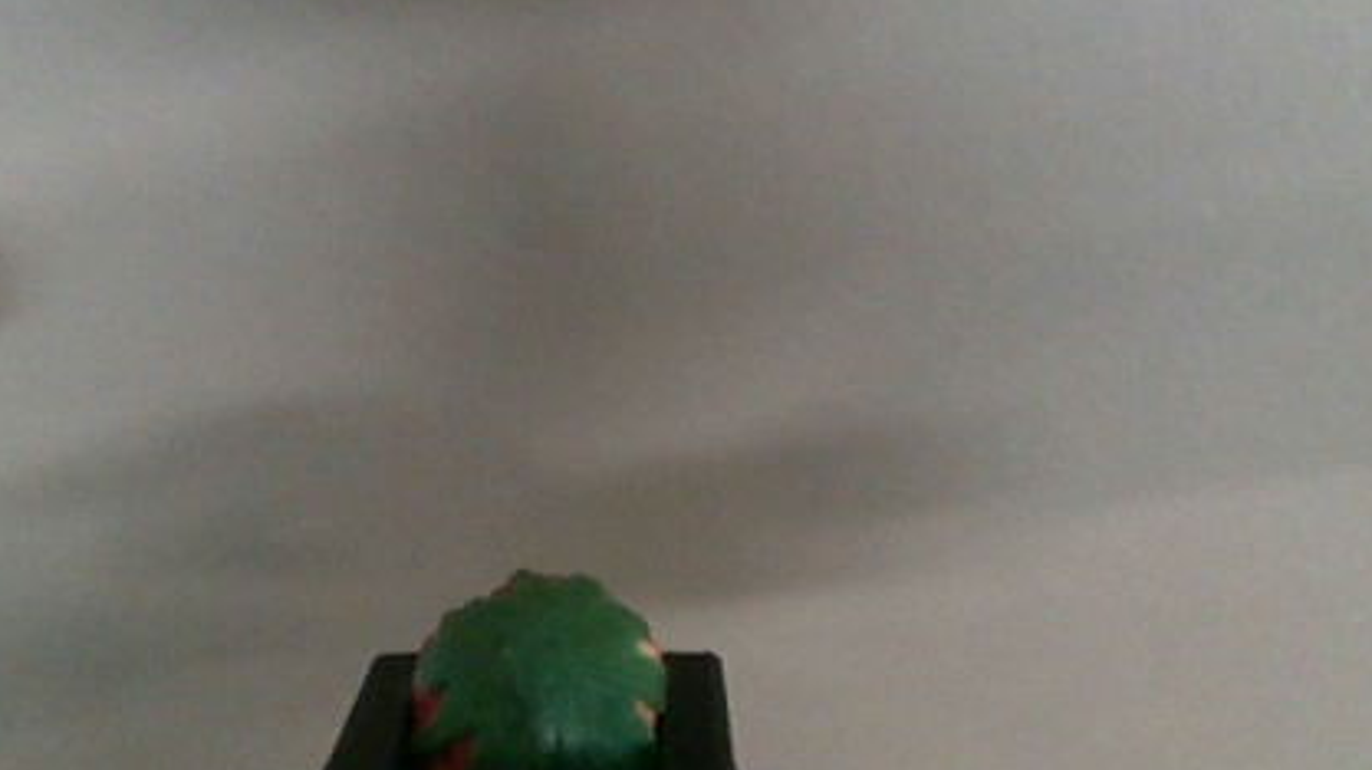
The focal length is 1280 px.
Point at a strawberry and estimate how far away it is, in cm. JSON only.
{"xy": [537, 722], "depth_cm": 13.5}
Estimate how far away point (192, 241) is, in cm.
20.2
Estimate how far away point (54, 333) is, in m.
0.209
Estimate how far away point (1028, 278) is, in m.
0.200
